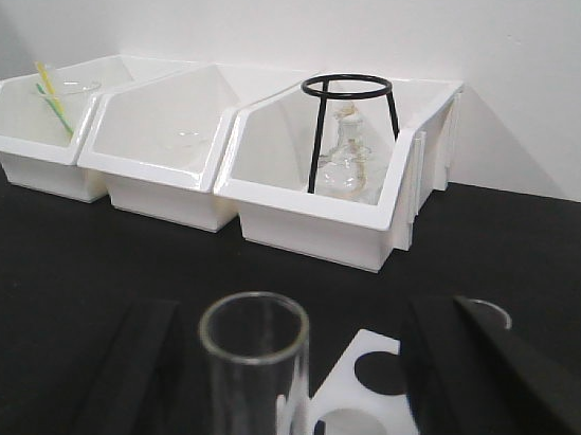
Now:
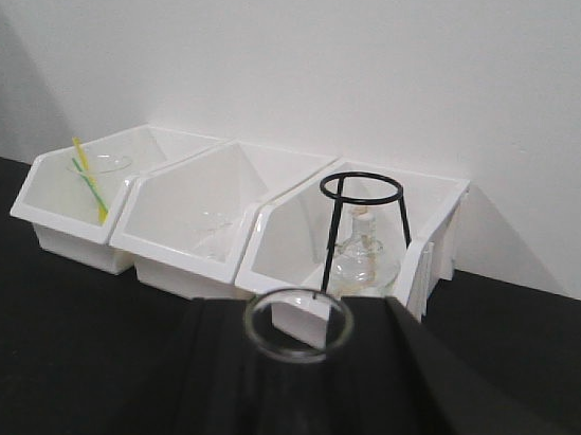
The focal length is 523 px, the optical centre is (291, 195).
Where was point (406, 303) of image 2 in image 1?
[397, 195]
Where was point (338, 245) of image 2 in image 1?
[323, 154]
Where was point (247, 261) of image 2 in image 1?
[225, 168]
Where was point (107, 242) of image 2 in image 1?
[74, 163]
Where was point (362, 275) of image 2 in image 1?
[351, 181]
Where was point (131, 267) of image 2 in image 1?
[105, 194]
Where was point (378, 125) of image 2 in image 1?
[362, 30]
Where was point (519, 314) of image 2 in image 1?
[517, 217]
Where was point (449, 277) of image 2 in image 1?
[443, 188]
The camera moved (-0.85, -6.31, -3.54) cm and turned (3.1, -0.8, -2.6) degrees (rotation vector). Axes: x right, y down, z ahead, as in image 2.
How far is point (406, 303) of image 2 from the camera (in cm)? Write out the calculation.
Same point in image 1: (397, 195)
Lens distortion: small
With the camera's turn undone = (397, 195) rotated by (-3.1, 0.8, 2.6) degrees = (404, 228)
Shift in y = 228 - 303 = -75 px
Pixels from centre = 228 - 195 = 33 px
Depth = (focal length × move down - pixels from centre × move ahead) / shift = (523 × (-6.31) - 33 × (-3.54)) / (-75) = (-3300.13 - (-116.82)) / (-75) = -3183.31 / (-75) = 42.4 cm
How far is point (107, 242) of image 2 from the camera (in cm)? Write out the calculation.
Same point in image 1: (74, 163)
Lens distortion: small
With the camera's turn undone = (74, 163) rotated by (-3.1, 0.8, 2.6) degrees = (84, 182)
Shift in y = 182 - 242 = -60 px
Pixels from centre = 182 - 195 = -13 px
Depth = (focal length × move down - pixels from centre × move ahead) / shift = (523 × (-6.31) - (-13) × (-3.54)) / (-60) = (-3300.13 - 46.02) / (-60) = -3346.15 / (-60) = 55.8 cm
